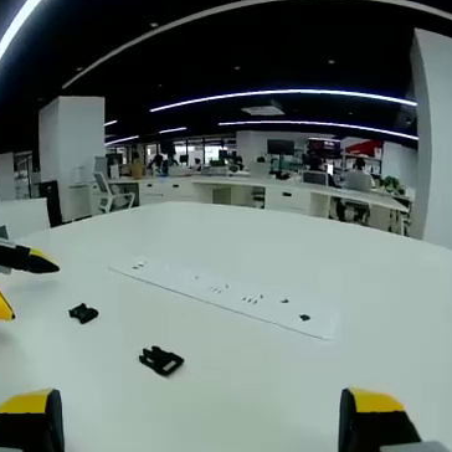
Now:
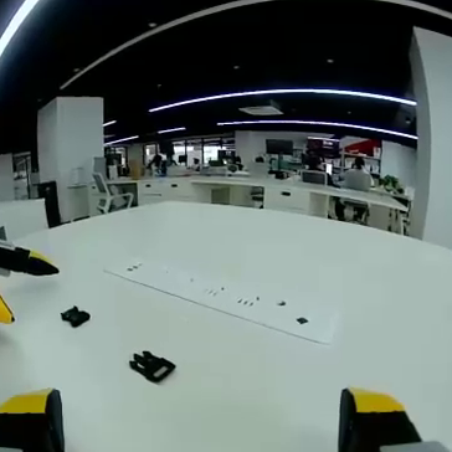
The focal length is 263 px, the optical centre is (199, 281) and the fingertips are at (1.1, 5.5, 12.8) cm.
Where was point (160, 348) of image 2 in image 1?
[167, 344]
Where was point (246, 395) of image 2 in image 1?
[251, 388]
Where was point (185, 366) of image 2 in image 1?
[192, 362]
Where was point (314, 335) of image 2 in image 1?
[317, 332]
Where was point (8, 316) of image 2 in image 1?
[8, 313]
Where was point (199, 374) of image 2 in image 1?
[203, 370]
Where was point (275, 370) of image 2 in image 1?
[279, 364]
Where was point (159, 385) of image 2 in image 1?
[168, 379]
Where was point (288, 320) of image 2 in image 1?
[292, 317]
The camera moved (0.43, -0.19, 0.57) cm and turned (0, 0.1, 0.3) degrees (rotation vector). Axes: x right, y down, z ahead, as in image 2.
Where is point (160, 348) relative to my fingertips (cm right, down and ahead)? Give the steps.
Same point in image 1: (167, 344)
Lens distortion: small
With the camera's turn undone = (167, 344) rotated by (0, -0.1, -0.3) degrees = (167, 344)
Parallax in x = 167 - 160 = 7 px, too small to triangulate
Depth by eye ≈ 20.0 cm
Right of the camera ≈ -3.0 cm
Down from the camera ≈ 5.3 cm
From the fingertips = (right, down, depth) - fingertips = (-3.0, 5.3, 20.0) - (1.1, 5.5, 12.8) = (-4.1, -0.2, 7.2) cm
Between the fingers? no
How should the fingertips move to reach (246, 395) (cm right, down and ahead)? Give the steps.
Same point in image 1: (251, 388)
Lens distortion: too large to triangulate
Depth by eye ≈ 15.4 cm
Right of the camera ≈ 3.0 cm
Down from the camera ≈ 7.2 cm
From the fingertips = (right, down, depth) - fingertips = (3.0, 7.2, 15.4) - (1.1, 5.5, 12.8) = (1.9, 1.7, 2.6) cm
Between the fingers? no
